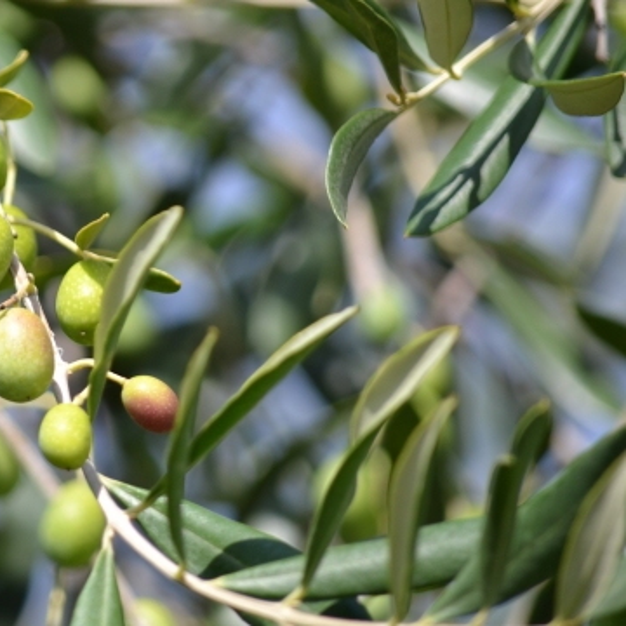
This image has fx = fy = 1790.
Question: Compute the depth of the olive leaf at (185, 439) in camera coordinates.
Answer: It's roughly 35.3 centimeters from the lens.

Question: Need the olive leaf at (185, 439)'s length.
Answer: 4.6 centimeters end to end.

